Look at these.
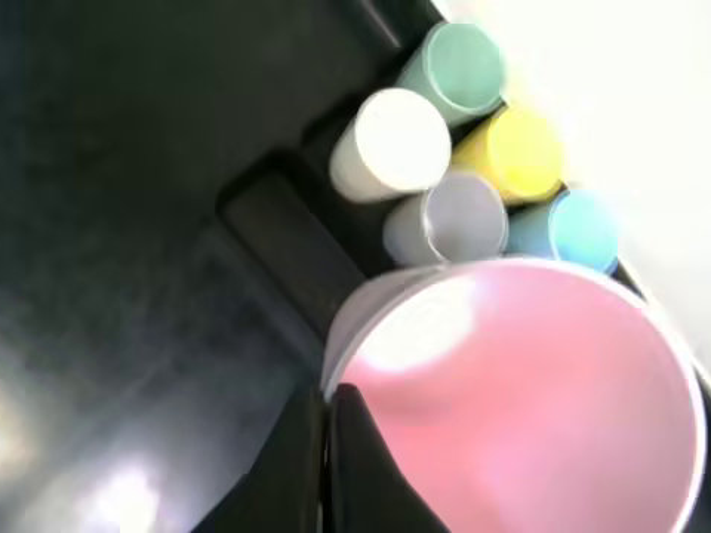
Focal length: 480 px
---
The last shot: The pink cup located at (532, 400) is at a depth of 13.5 cm.
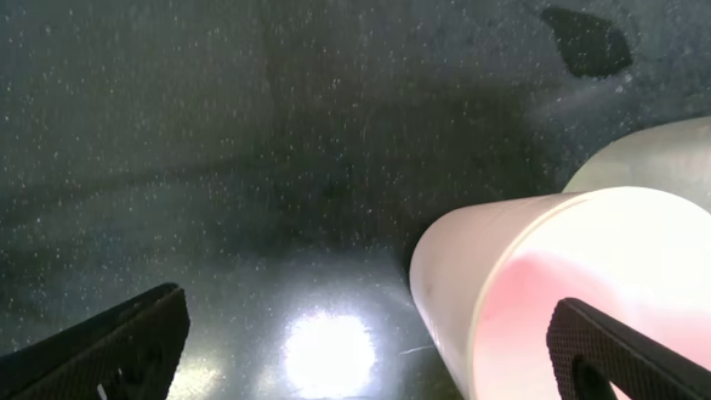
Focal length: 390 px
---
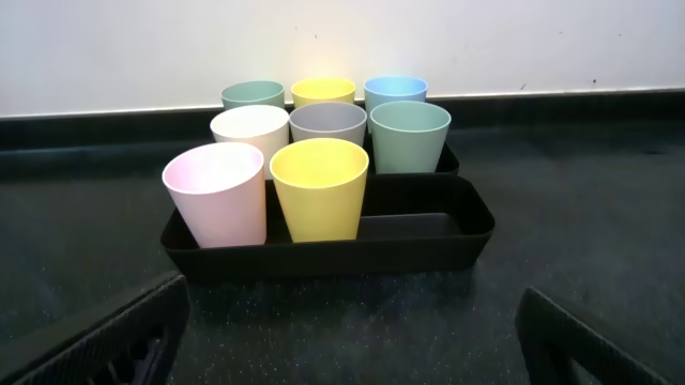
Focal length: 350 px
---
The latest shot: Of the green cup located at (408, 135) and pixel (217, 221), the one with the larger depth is the green cup located at (408, 135).
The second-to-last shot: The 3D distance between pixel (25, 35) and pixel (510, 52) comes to 20.3 cm.
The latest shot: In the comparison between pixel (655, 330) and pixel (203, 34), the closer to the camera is pixel (655, 330).
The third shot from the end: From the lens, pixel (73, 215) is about 32.2 cm away.
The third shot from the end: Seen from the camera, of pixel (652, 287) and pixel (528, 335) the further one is pixel (652, 287).
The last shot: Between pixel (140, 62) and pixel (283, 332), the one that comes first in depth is pixel (283, 332).
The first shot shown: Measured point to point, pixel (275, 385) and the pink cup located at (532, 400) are 27.1 cm apart.
